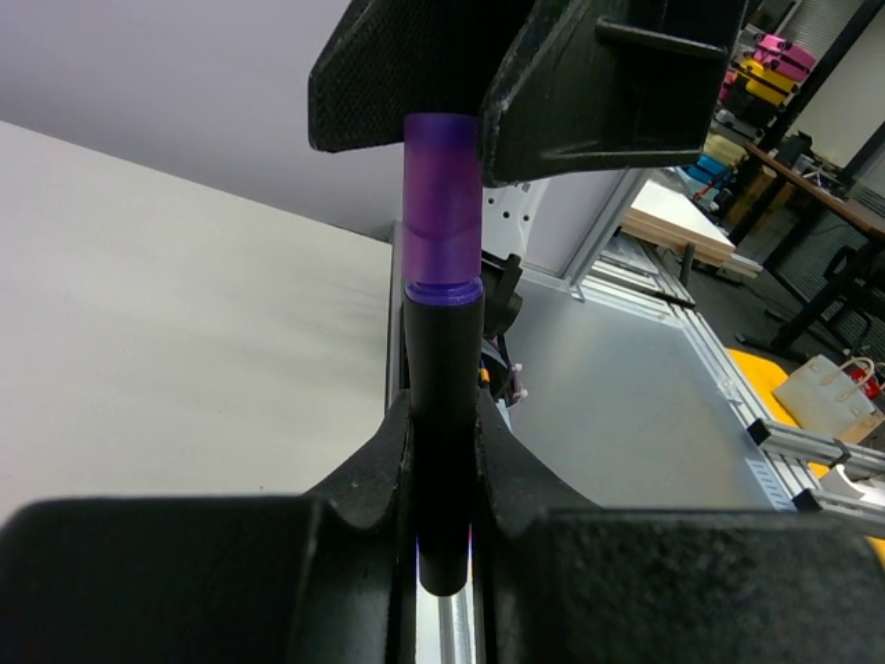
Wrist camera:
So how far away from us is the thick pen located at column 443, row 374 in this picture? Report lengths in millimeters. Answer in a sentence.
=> The range from the camera to the thick pen located at column 443, row 374 is 109 mm.
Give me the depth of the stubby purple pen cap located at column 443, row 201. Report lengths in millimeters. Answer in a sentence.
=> The stubby purple pen cap located at column 443, row 201 appears at a camera distance of 99 mm.
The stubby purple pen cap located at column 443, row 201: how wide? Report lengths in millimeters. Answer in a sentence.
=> The stubby purple pen cap located at column 443, row 201 is roughly 14 mm across.
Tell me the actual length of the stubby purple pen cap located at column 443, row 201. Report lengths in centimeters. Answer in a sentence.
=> Measured end to end, the stubby purple pen cap located at column 443, row 201 is approximately 3 cm.
